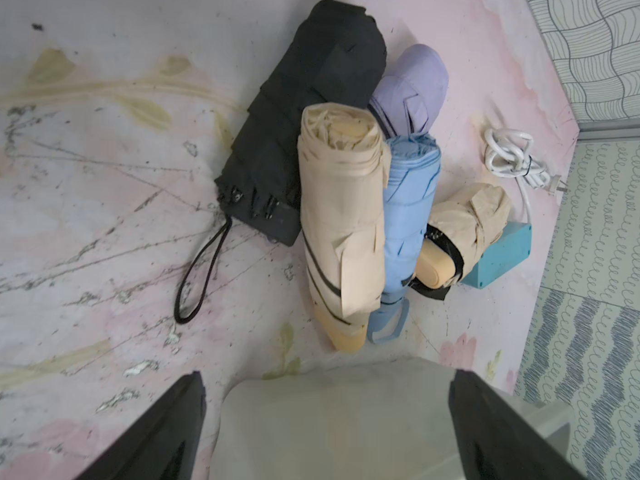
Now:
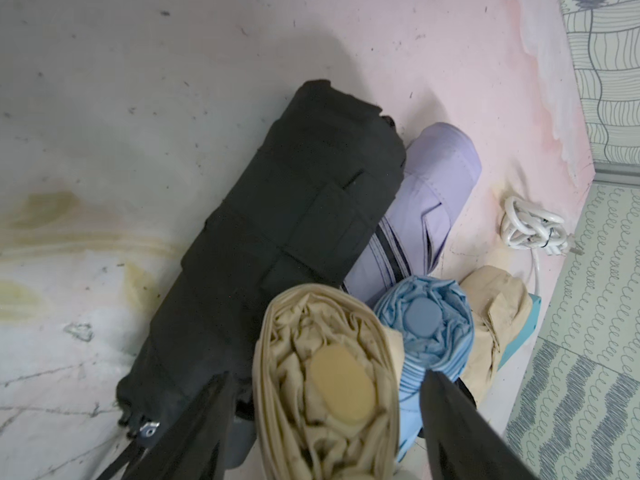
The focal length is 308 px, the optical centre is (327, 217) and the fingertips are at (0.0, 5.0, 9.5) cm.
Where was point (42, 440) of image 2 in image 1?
[171, 215]
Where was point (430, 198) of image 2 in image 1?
[409, 90]
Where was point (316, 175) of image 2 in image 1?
[327, 43]
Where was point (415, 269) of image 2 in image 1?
[402, 138]
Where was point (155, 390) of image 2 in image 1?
[240, 173]
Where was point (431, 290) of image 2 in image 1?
[411, 137]
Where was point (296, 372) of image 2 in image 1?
[323, 128]
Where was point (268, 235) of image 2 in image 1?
[299, 80]
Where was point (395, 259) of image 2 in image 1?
[387, 129]
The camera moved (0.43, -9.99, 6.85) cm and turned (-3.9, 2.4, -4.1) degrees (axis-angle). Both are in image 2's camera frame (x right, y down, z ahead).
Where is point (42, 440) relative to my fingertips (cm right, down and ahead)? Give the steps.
Match in image 1: (171, 215)
Lens distortion: small
Corrected for the turn = (171, 215) rotated by (3.9, -2.4, 4.1) degrees = (155, 182)
Disparity in y = 182 - 440 = -258 px
Pixels from centre = 182 - 217 = -35 px
Depth = (focal length · move down - pixels from centre · move ahead) / disparity = (308 · (-9.99) - (-35) · 6.85) / (-258) = (-3076.92 - (-239.75)) / (-258) = -2837.17 / (-258) = 11.0 cm
Right of the camera ≈ -10.2 cm
Down from the camera ≈ 7.5 cm
Offset = (right, down, depth) - fingertips = (-10.2, 7.5, 11.0) - (0.0, 5.0, 9.5) = (-10.2, 2.5, 1.5) cm
Between the fingers? no
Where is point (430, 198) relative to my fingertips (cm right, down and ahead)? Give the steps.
Match in image 1: (409, 90)
Lens distortion: small, but non-square pixels can throw off triangulation
Depth by eye ≈ 18.0 cm
Right of the camera = (x - centre x) · depth / focal length = (430 - 327) · 18.0 / 308 = 6.0 cm
Down from the camera = (y - centre y) · depth / focal length = (198 - 217) · 18.0 / 308 = -1.1 cm
Offset = (right, down, depth) - fingertips = (6.0, -1.1, 18.0) - (0.0, 5.0, 9.5) = (6.0, -6.1, 8.5) cm
Between the fingers? no
